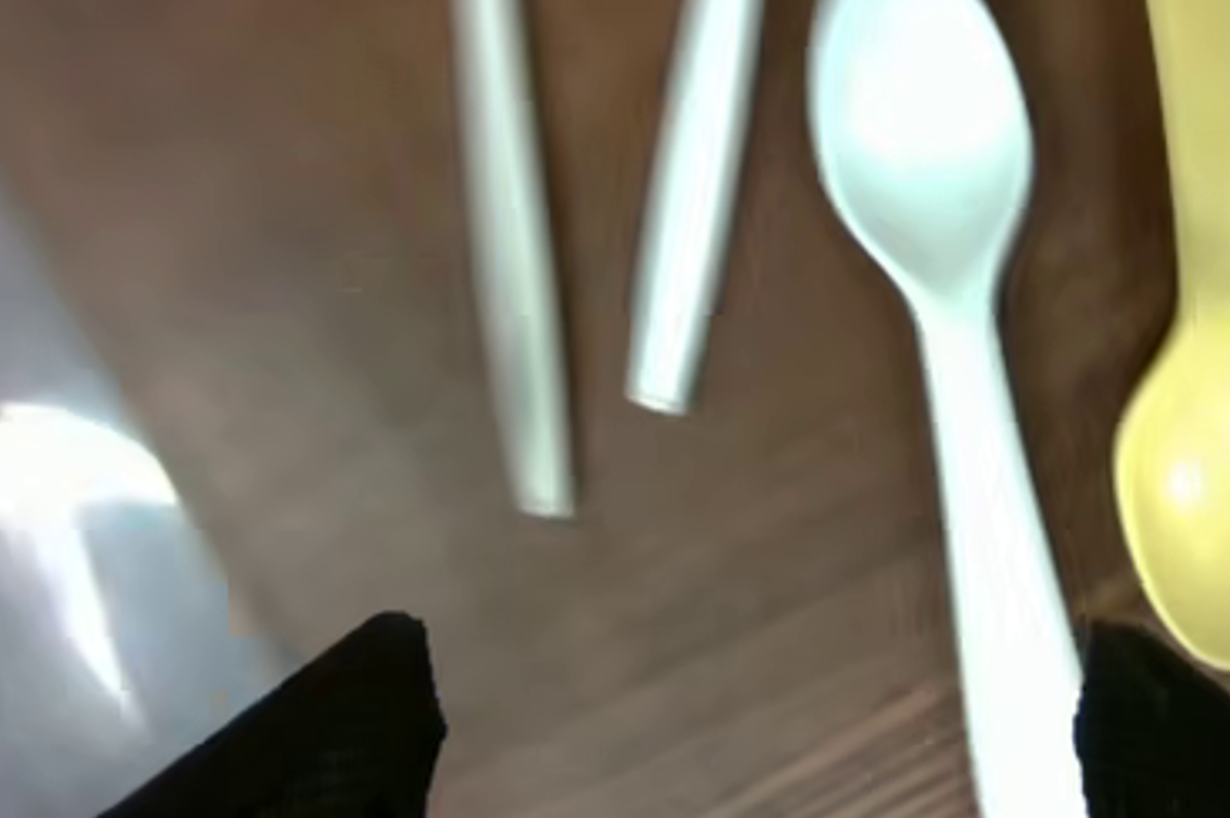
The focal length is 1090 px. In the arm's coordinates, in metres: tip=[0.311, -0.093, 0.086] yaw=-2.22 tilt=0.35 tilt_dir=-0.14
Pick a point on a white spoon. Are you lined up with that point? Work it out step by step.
White spoon: at (950, 310)
Spot straight below the gripper: (853, 402)
Gap right in the picture ≈ 0.017 m
Gap up in the picture ≈ 0.018 m
Picture right, in the arm's axes = (cos(yaw), sin(yaw)) = (cos(-2.22), sin(-2.22)) = (-0.605, -0.797)
Picture up, in the arm's axes = (-sin(yaw), cos(yaw)) = (0.797, -0.605)
Move = gap right × picture right + gap up × picture up = 0.017 × (-0.605, -0.797) + 0.018 × (0.797, -0.605) = (0.004, -0.024) m
Target = tip + move = (0.311, -0.093) + (0.004, -0.024) = (0.315, -0.117) m
Length of the move = √(0.004² + (-0.024)²) = 0.024 m
Lined up (within 0.02 m)? 0.024 ≥ 0.02, so no
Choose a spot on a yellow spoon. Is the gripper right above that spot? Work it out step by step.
Yellow spoon: at (1218, 176)
Spot straight below the gripper: (853, 402)
Gap right in the picture ≈ 0.056 m
Gap up in the picture ≈ 0.041 m
Picture right, in the arm's axes = (cos(yaw), sin(yaw)) = (cos(-2.22), sin(-2.22)) = (-0.605, -0.797)
Picture up, in the arm's axes = (-sin(yaw), cos(yaw)) = (0.797, -0.605)
Move = gap right × picture right + gap up × picture up = 0.056 × (-0.605, -0.797) + 0.041 × (0.797, -0.605) = (-0.001, -0.069) m
Target = tip + move = (0.311, -0.093) + (-0.001, -0.069) = (0.310, -0.162) m
Length of the move = √((-0.001)² + (-0.069)²) = 0.069 m
Lined up (within 0.02 m)? 0.069 ≥ 0.02, so no
